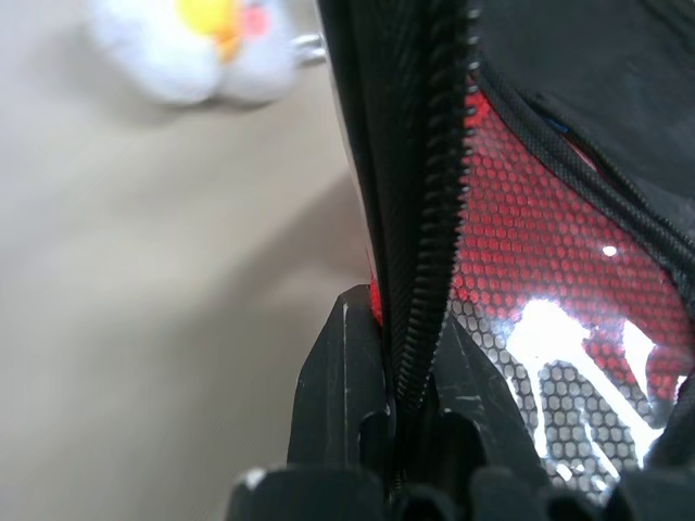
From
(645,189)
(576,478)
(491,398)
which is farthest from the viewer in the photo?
(645,189)

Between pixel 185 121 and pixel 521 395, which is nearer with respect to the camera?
pixel 521 395

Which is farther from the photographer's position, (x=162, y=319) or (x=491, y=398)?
(x=162, y=319)

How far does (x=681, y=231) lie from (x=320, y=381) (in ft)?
0.44

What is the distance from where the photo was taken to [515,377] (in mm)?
96

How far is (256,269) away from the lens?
13.0 centimetres

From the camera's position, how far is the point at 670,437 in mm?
98

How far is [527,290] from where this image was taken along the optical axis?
0.11 metres

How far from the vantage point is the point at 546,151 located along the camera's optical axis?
0.14m

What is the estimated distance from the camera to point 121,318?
118mm

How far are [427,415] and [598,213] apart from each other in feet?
0.32

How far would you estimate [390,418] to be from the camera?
6.1 cm

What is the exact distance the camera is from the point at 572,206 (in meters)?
0.13

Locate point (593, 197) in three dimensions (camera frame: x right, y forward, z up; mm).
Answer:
(75, 130, 20)

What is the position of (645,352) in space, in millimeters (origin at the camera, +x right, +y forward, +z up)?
(80, 114, -24)

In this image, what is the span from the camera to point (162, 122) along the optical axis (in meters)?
0.15

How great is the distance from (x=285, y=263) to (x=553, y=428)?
8.4 cm

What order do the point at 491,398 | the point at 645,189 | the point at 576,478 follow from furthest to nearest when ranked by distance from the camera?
the point at 645,189, the point at 576,478, the point at 491,398

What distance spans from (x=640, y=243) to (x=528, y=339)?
2.32 inches

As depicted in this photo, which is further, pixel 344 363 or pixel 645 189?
pixel 645 189

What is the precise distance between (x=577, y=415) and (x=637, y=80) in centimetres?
14.5

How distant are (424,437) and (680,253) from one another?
0.12m

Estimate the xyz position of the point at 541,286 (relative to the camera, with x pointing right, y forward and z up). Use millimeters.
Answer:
(50, 110, -6)
